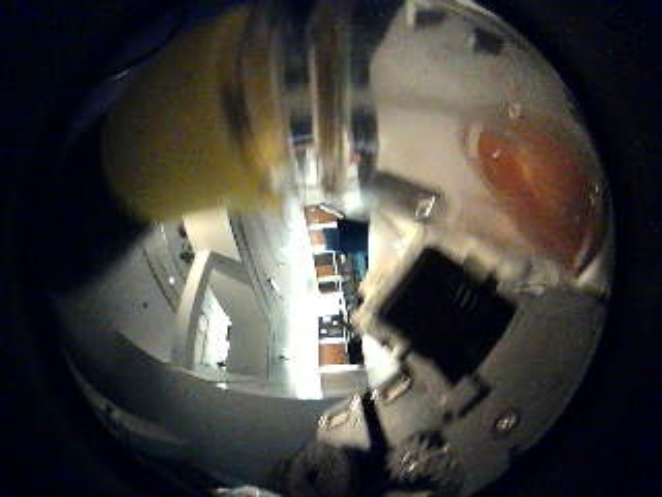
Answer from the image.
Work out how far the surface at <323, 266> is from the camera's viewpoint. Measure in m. 5.84
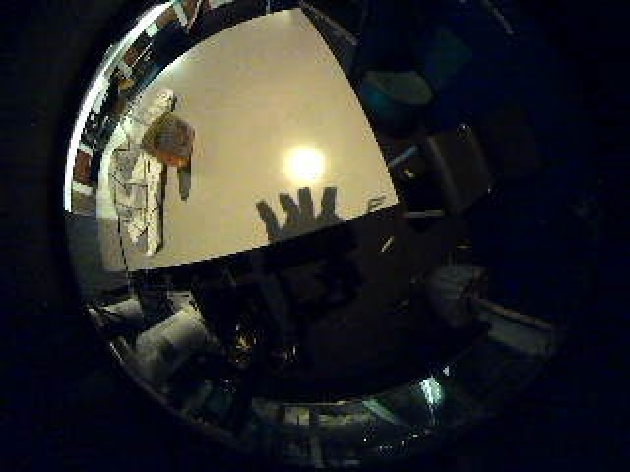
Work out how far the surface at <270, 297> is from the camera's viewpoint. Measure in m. 0.67
